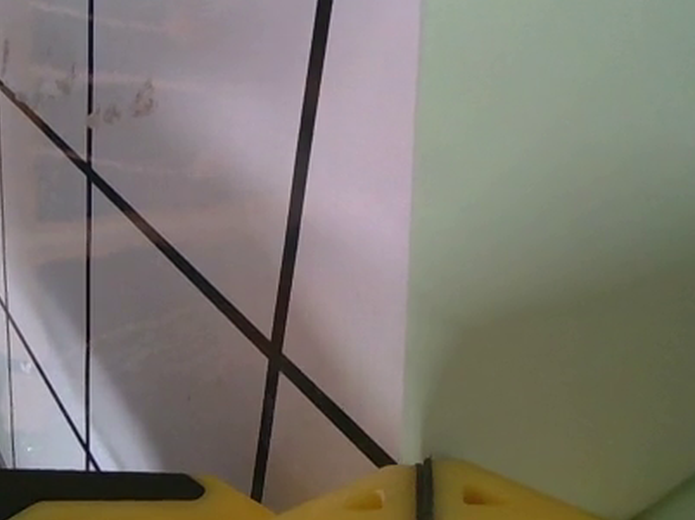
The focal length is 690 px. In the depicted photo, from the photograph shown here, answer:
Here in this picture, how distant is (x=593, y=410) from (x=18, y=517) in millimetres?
92

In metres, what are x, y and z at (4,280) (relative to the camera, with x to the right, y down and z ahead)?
(-0.147, 0.009, 0.307)

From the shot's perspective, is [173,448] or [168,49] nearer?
[168,49]

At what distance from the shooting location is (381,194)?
99 millimetres

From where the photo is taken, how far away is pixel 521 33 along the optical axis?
73 mm

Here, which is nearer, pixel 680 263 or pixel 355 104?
pixel 680 263

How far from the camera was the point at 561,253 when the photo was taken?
0.236 feet

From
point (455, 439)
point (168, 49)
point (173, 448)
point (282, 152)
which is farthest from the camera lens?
point (173, 448)

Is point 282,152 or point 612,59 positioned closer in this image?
point 612,59

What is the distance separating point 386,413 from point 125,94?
0.354 ft

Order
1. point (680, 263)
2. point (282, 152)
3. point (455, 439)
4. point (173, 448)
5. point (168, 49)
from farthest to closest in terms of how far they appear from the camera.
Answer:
point (173, 448) → point (168, 49) → point (282, 152) → point (455, 439) → point (680, 263)

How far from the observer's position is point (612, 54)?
64 mm

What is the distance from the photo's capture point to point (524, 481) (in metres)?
0.081

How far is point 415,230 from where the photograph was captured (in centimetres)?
9.3

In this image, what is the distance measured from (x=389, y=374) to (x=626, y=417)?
0.136 feet

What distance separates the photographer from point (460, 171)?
0.083 meters

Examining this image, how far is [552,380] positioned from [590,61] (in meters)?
0.035

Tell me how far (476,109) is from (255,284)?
0.065 m

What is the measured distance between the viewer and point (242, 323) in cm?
13.8

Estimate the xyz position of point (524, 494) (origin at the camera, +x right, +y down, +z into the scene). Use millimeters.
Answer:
(21, 27, 78)

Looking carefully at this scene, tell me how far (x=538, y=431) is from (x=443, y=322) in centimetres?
1.9

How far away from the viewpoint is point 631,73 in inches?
2.46

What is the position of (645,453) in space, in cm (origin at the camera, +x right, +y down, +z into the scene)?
(3.1, 2.0, 6.8)
